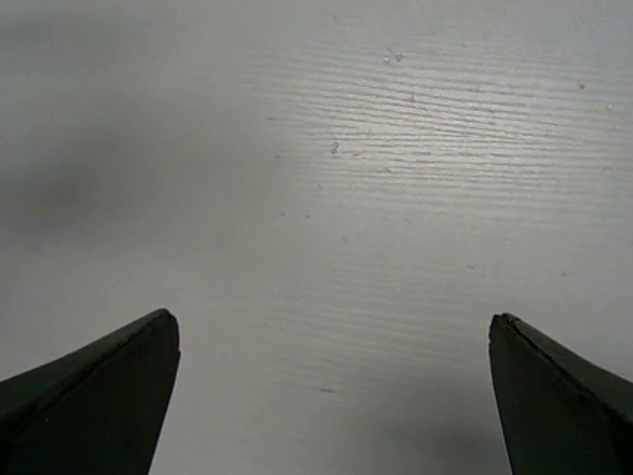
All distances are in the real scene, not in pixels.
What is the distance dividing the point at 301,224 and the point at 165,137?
96 millimetres

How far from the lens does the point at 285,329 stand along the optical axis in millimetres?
314

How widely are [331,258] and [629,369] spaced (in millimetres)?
156

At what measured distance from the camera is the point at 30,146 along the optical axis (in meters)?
0.368

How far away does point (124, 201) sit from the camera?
347 millimetres

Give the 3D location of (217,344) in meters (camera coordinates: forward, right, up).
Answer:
(0.327, -0.055, -0.060)

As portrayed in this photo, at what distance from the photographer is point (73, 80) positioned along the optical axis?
1.177ft

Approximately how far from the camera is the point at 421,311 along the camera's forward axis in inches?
11.47

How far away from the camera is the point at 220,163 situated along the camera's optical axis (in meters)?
0.328

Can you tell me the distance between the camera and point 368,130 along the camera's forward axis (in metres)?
0.302

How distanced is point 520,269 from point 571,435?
197mm

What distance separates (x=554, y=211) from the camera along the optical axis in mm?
272

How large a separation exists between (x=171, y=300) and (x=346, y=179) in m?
0.123

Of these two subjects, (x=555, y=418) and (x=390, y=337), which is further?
(x=390, y=337)

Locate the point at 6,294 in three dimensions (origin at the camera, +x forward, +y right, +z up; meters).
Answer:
(0.373, -0.194, -0.036)

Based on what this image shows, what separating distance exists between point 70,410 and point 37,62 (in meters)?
0.329

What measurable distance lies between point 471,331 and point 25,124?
0.294 meters

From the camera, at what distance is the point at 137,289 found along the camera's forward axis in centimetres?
34.3

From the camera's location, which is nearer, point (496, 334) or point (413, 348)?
point (496, 334)

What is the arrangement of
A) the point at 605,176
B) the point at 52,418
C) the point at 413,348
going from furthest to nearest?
the point at 413,348 → the point at 605,176 → the point at 52,418

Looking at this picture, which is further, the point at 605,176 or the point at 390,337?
the point at 390,337

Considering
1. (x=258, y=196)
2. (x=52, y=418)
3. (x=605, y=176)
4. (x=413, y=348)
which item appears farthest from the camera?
(x=258, y=196)

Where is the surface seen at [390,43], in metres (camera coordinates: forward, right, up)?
(0.299, 0.038, 0.100)
